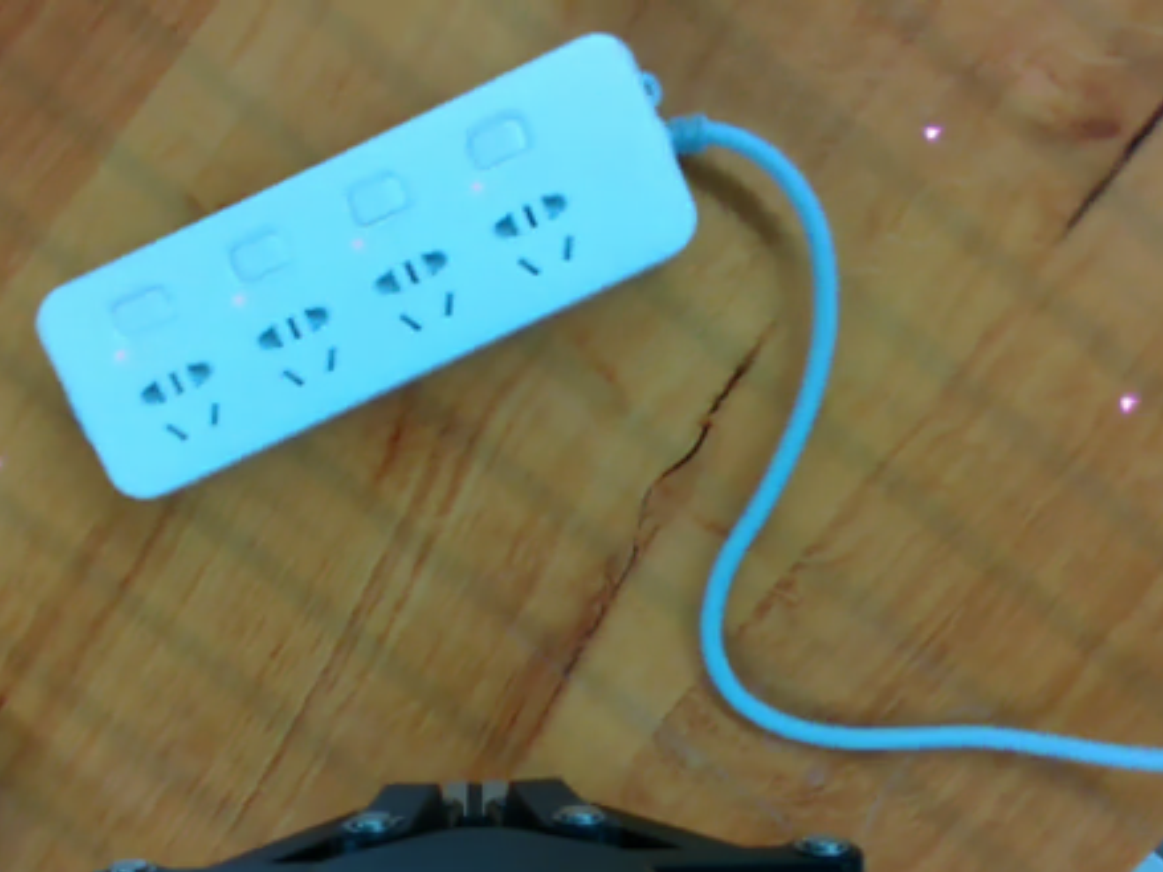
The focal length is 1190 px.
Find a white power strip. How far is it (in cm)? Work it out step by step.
Pixel: (369, 279)
Endpoints: (74, 411), (674, 124)
Size in pixels = √((674 − 74)² + (411 − 124)²) = 665 px
True size ≈ 21.4 cm
Depth = focal length × true size ÷ size in pixels = 1190 × 21.4 ÷ 665 = 38.3 cm
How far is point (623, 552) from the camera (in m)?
0.42
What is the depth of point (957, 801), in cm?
43.0
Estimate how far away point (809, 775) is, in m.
0.43
